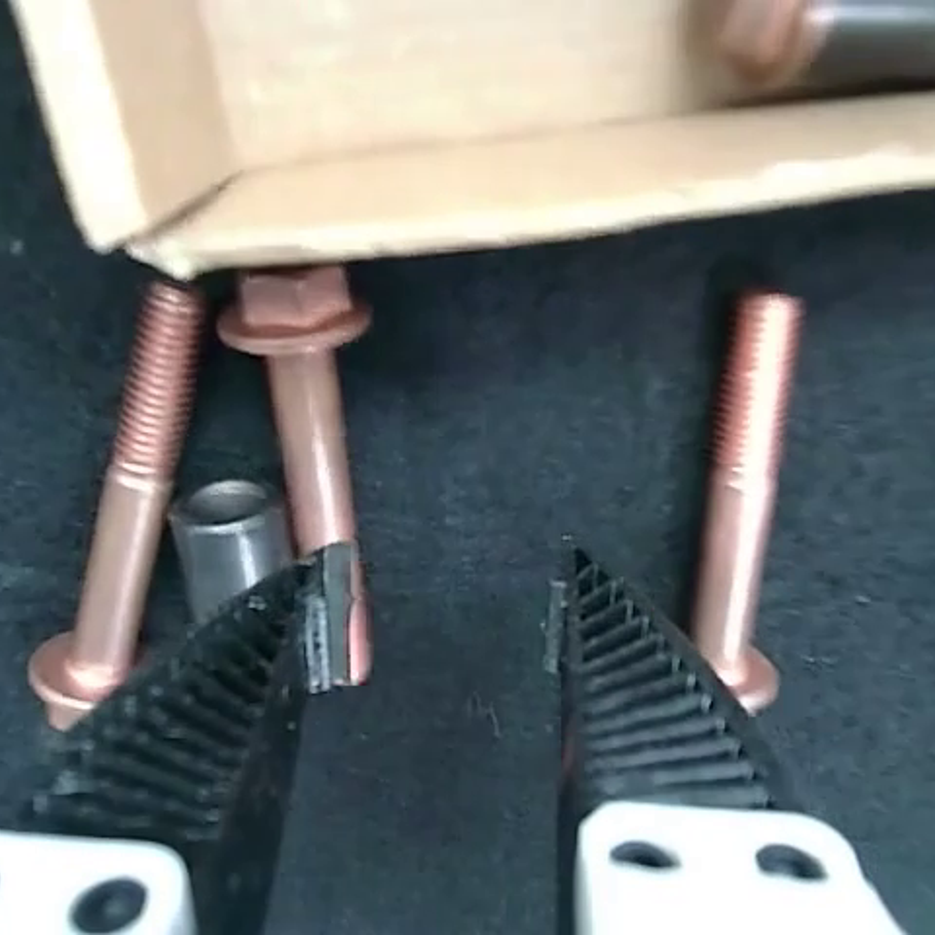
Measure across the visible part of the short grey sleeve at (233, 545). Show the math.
Actual size ≈ 1.8 cm
Endpoints: (177, 558), (287, 534)
Apparent size = sqrt((287 - 177)^2 + (558 - 534)^2) = 113 px
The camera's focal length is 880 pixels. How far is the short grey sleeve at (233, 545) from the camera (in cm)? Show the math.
Depth = focal length * actual size / apparent size = 880 * 1.8 / 113 = 14.0 cm
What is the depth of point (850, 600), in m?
0.155
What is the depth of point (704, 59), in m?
0.129
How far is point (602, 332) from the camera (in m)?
0.142
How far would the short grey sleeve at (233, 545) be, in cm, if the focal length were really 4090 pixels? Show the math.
Depth = focal length * actual size / apparent size = 4090 * 1.8 / 113 = 65.2 cm
